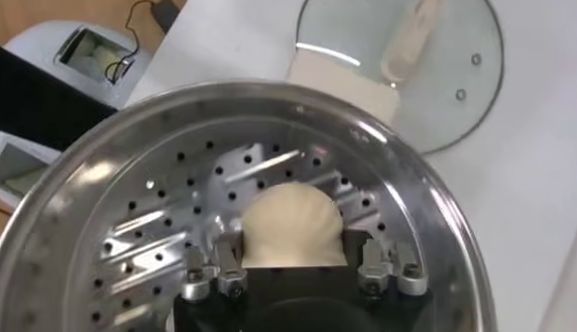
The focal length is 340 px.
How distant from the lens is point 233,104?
232 mm

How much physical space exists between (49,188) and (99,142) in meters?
0.038

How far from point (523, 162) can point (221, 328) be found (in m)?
0.466

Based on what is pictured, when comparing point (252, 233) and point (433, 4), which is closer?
point (252, 233)

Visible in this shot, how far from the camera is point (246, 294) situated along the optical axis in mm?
147

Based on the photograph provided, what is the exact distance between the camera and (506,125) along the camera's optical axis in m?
0.447

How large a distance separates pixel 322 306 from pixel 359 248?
0.084 metres

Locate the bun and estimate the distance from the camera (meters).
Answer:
(293, 224), 0.227 meters

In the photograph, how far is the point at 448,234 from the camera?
0.213 metres

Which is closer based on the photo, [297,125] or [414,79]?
[297,125]

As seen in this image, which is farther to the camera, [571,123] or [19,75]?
[19,75]

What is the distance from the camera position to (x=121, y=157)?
0.250 metres

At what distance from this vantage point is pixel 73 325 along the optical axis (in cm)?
24.8

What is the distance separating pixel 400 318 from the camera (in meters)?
0.137

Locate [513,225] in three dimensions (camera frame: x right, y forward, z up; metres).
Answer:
(0.290, 0.428, -0.076)

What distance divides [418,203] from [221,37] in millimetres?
343

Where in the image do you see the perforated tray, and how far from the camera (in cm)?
(141, 247), 26.1 cm

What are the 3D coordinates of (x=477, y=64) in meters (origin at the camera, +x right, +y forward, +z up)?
(0.260, 0.456, 0.140)

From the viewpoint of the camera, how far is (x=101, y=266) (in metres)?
0.256
